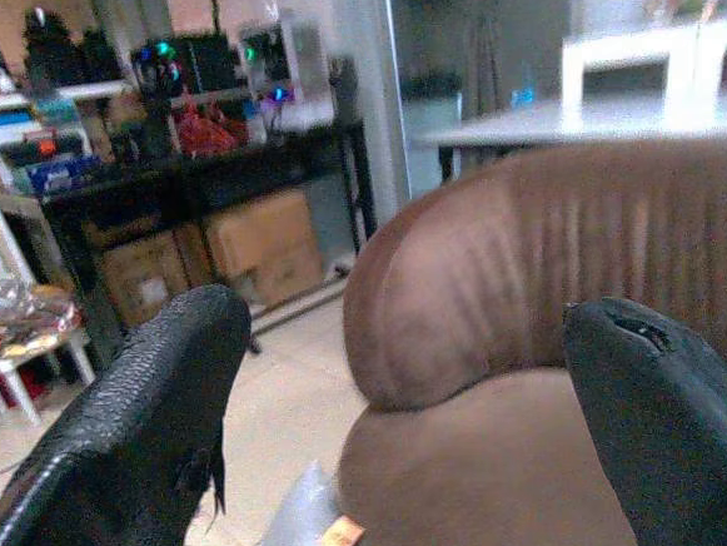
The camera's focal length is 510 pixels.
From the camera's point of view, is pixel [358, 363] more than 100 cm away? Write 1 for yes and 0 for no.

0

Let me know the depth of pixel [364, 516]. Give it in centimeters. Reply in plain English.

Roughly 65.8 cm.

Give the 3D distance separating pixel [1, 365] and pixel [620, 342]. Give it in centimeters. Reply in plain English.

184.8 cm or so.

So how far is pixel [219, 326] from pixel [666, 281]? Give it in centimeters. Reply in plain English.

85.4 cm or so.

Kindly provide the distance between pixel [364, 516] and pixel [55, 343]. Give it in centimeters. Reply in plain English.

About 135.4 cm, straight-line.

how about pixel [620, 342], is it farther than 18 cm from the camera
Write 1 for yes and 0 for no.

0

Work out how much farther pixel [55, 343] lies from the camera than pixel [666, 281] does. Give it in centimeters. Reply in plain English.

81.6 cm, approximately.

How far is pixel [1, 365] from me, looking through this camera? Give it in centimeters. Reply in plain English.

152.5 cm or so.

